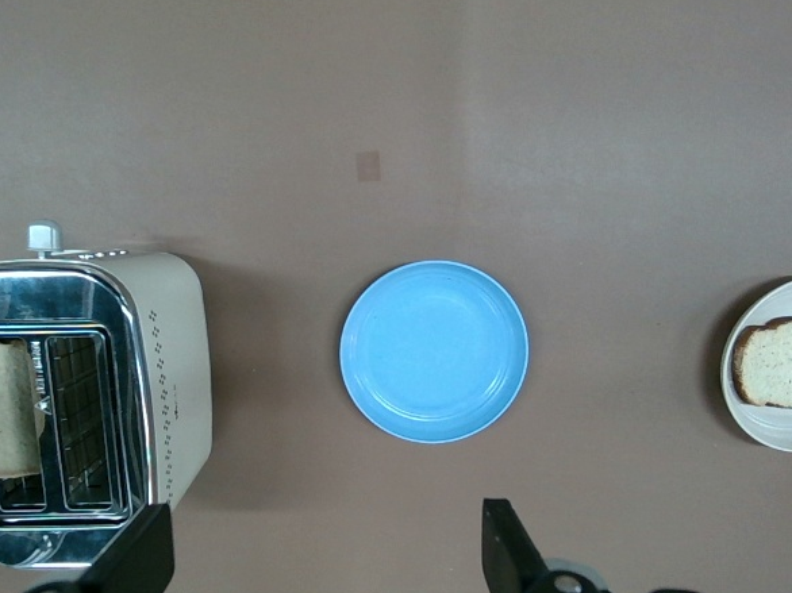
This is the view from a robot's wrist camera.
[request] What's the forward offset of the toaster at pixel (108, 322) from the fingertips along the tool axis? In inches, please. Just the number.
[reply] 9
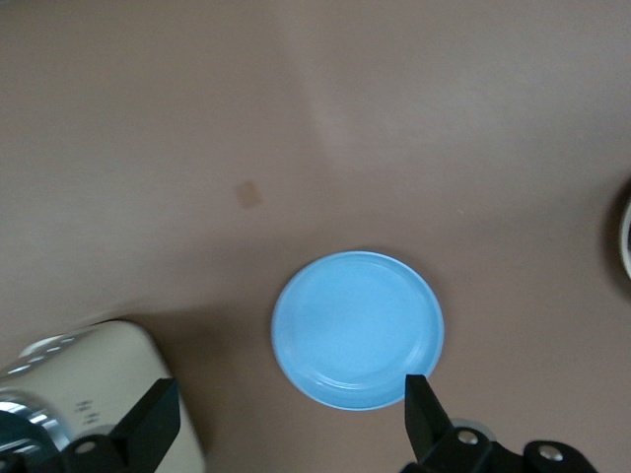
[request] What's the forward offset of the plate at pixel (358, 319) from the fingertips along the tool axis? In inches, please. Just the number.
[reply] 12
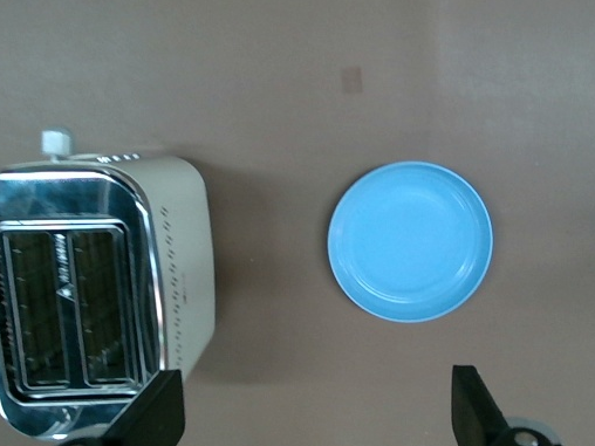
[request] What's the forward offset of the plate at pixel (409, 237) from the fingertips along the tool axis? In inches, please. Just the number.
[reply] 16
